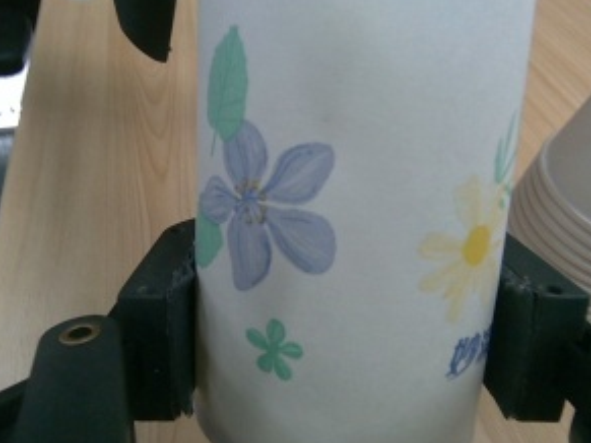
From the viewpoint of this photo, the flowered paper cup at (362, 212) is 59 mm away.
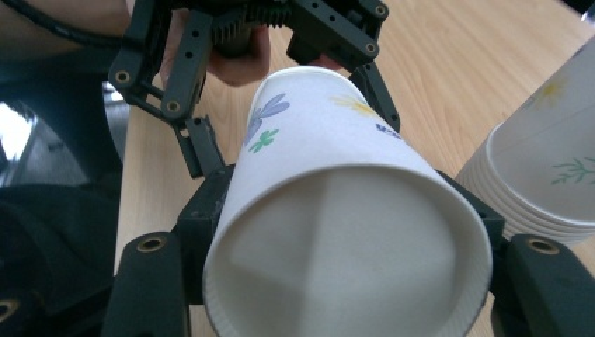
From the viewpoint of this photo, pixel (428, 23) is 417 mm away.
